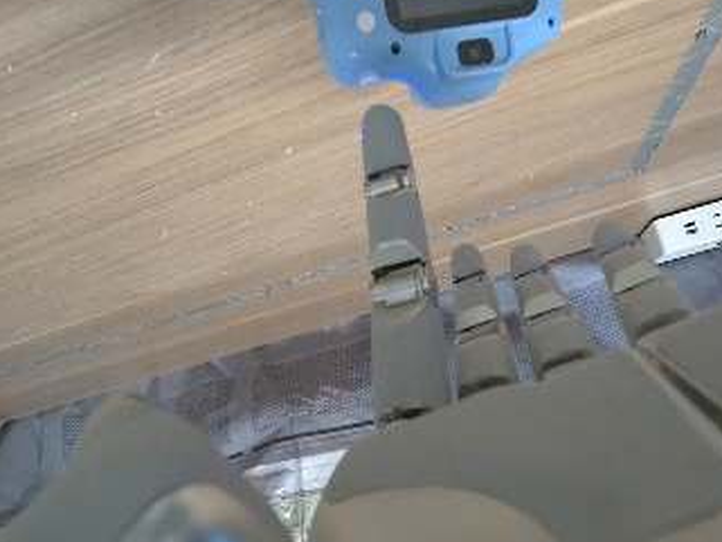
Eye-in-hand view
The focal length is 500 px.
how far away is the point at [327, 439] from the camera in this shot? 70 cm
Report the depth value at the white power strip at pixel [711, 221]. 57 cm
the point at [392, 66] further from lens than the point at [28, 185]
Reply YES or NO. NO
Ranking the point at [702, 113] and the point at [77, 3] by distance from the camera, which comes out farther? the point at [702, 113]
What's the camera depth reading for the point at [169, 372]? 85 cm
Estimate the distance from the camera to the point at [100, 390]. 86 cm
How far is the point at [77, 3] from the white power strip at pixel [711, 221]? 66 cm
